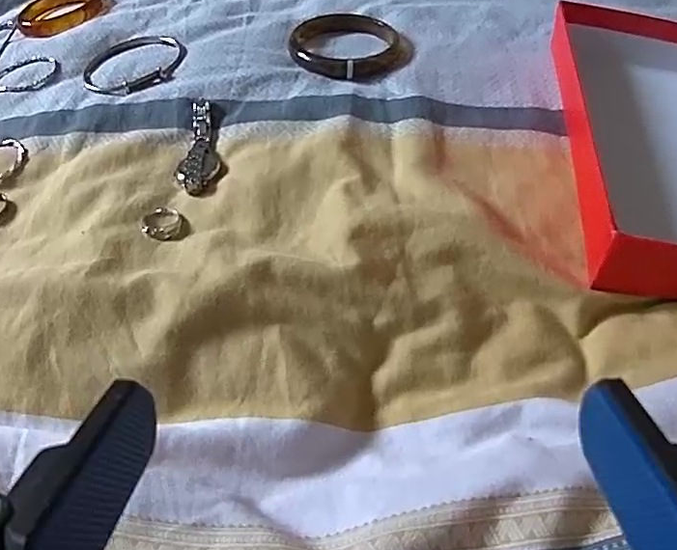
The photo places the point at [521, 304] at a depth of 248 mm.
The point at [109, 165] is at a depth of 296 mm.
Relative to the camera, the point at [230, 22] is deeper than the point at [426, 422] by 174 mm.
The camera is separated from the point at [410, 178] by 284 mm.
